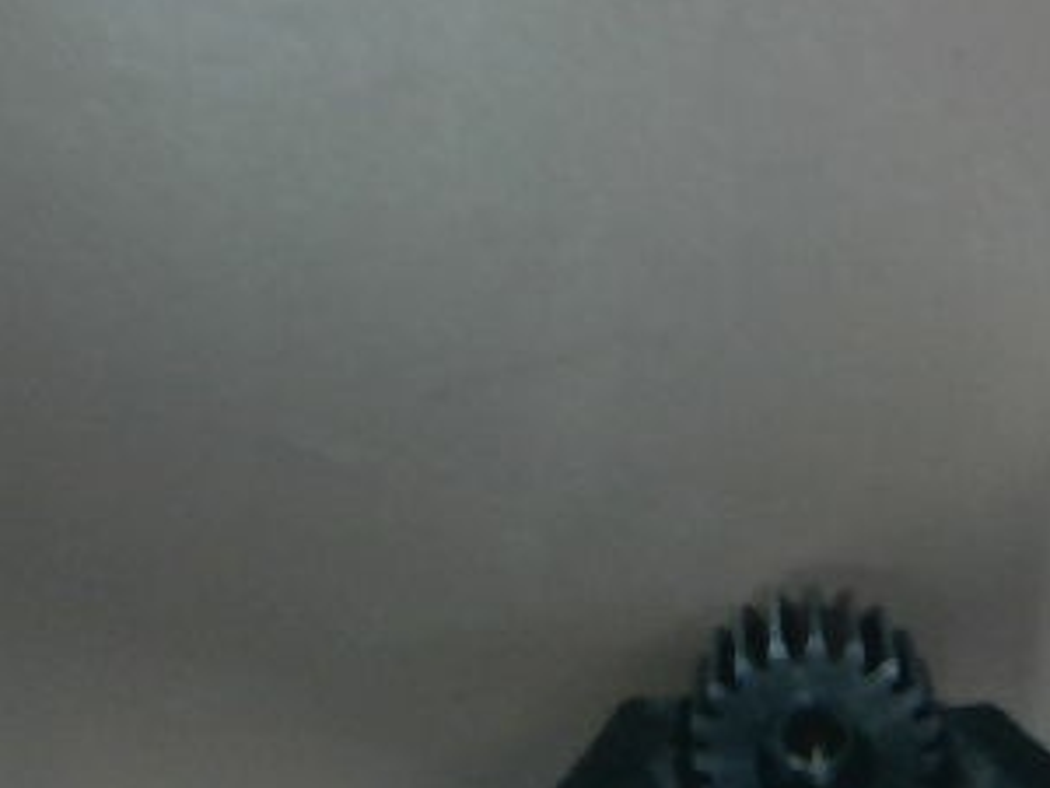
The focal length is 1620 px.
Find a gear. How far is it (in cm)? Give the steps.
Position in the image: (813, 709)
Edge pixels: (691, 731), (939, 731)
Span in pixels = 939 − 691 = 248 px
True span ≈ 2.2 cm
Distance = focal length × true span / span in pixels = 1620 × 2.2 / 248 = 14.4 cm
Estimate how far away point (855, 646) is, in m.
0.144
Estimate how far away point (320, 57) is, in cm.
14.3
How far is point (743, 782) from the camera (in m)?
0.140
